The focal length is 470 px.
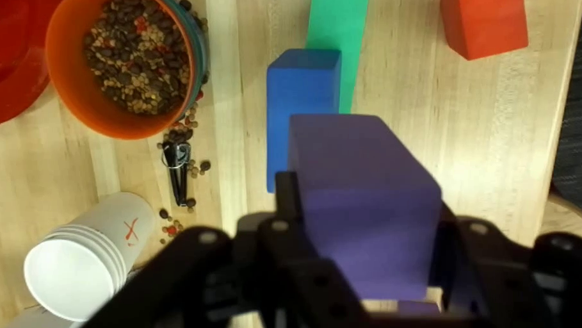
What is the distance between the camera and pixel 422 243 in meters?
0.133

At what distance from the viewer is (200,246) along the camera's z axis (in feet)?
0.367

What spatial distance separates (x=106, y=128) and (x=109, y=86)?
1.74 inches

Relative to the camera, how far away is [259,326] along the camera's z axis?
20.03 inches

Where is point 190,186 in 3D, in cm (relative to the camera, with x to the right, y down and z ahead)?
(-9.9, 2.2, 45.8)

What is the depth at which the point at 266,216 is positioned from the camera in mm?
137

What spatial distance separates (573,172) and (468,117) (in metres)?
1.252

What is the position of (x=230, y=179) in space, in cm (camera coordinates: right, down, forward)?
(-5.8, 1.5, 44.9)

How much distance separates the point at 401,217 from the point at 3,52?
447 mm

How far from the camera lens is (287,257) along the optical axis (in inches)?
4.27

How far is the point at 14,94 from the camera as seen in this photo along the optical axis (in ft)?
1.407

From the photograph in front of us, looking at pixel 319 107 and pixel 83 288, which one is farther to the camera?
pixel 83 288

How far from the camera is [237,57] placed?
15.87 inches

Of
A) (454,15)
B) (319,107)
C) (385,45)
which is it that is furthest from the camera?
(385,45)

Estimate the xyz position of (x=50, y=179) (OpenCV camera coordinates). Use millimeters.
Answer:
(-253, 16, 481)

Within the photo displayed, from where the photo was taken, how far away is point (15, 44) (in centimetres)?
42.9

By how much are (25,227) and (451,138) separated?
453 mm

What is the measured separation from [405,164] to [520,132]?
294mm

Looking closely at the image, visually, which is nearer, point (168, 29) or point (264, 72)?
point (168, 29)

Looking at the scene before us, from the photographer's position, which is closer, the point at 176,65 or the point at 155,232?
the point at 176,65

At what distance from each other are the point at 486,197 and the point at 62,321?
43.7cm

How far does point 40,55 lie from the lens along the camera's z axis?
1.373ft

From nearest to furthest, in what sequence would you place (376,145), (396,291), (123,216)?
(396,291) < (376,145) < (123,216)
